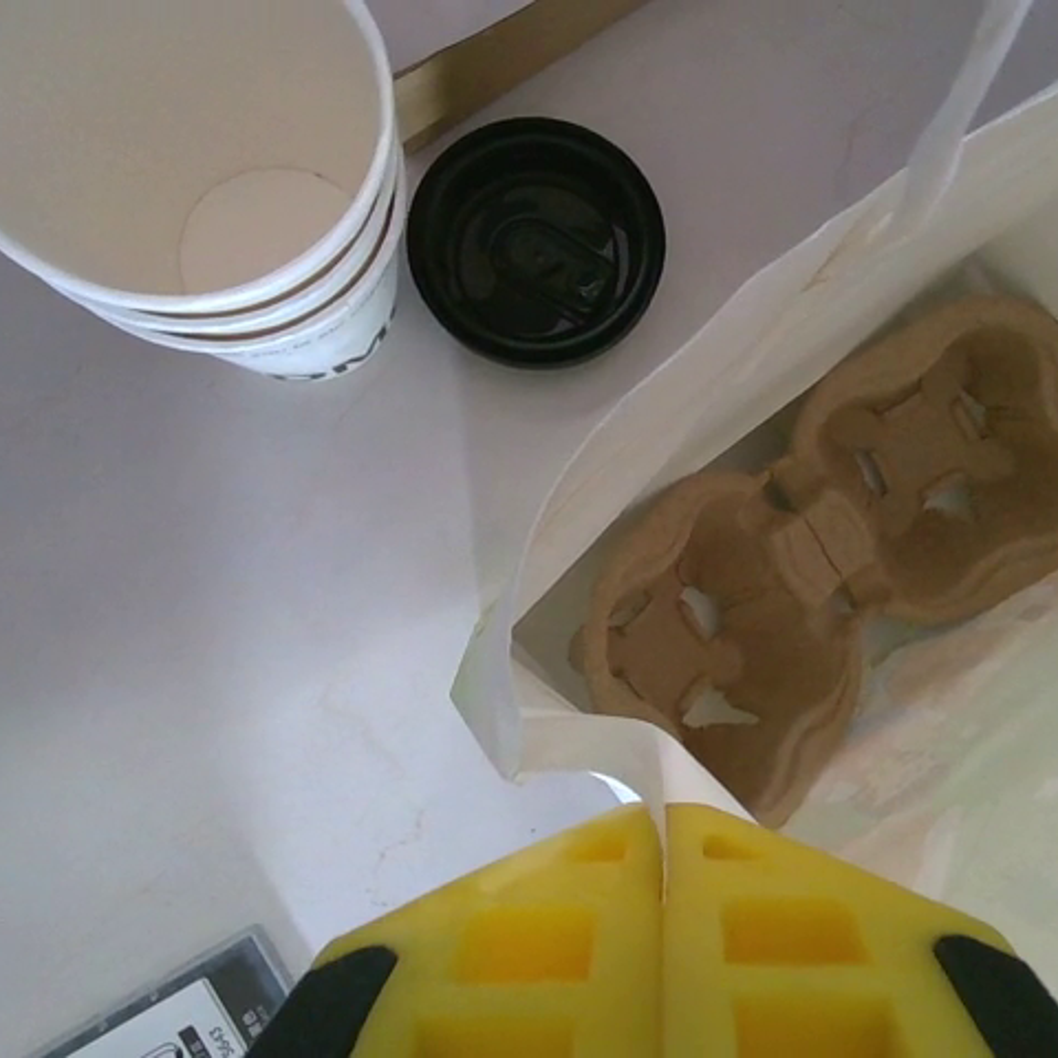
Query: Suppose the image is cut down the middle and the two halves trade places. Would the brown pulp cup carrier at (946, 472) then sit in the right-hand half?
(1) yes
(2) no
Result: 2
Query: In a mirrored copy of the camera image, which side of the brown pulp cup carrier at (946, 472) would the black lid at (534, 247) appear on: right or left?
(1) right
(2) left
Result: 1
